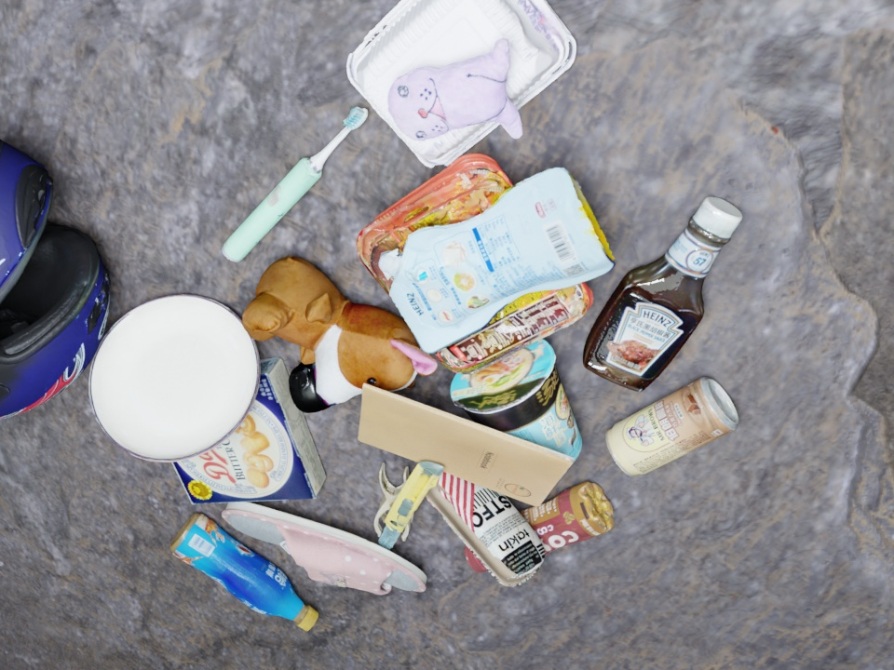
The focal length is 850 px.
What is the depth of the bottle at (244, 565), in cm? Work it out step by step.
Edge pixels: (180, 529), (315, 622)
Actual span ≈ 22.0 cm
Span in the image = √((315 - 180)² + (622 - 529)²) = 164 px
Distance = focal length · actual span / span in the image = 850 · 22.0 / 164 = 114.0 cm
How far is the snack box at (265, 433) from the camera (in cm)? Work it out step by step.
Edge pixels: (173, 466), (323, 466)
Actual span ≈ 18.3 cm
Span in the image = 323 - 173 = 150 px
Distance = focal length · actual span / span in the image = 850 · 18.3 / 150 = 103.7 cm
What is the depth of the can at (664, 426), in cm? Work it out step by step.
Edge pixels: (612, 457), (730, 397)
Actual span ≈ 13.2 cm
Span in the image = √((730 - 612)² + (457 - 397)²) = 132 px
Distance = focal length · actual span / span in the image = 850 · 13.2 / 132 = 85.0 cm
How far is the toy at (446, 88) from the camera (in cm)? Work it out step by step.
Edge pixels: (388, 107), (517, 108)
Actual span ≈ 10.5 cm
Span in the image = √((517 - 388)² + (108 - 107)²) = 129 px
Distance = focal length · actual span / span in the image = 850 · 10.5 / 129 = 69.2 cm
